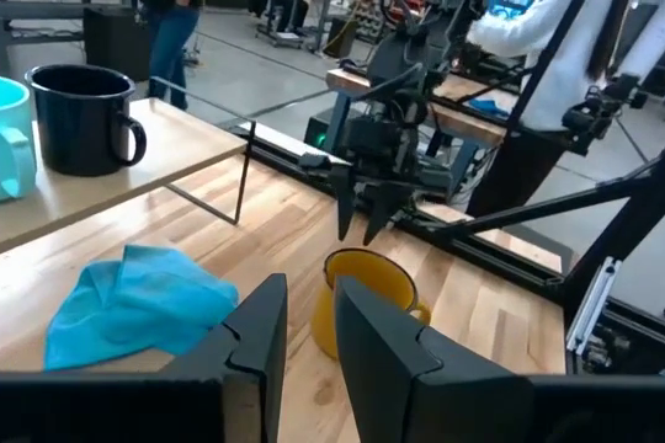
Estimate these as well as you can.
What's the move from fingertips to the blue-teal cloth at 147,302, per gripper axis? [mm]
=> left 153 mm, down 167 mm, forward 274 mm
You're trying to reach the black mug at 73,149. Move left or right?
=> left
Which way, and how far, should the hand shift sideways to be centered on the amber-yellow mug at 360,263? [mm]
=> right 89 mm
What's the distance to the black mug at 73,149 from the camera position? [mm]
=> approximately 393 mm
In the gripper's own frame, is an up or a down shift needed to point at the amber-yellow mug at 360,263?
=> down
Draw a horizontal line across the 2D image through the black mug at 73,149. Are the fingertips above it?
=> no
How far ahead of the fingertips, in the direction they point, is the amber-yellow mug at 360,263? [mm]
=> approximately 359 mm
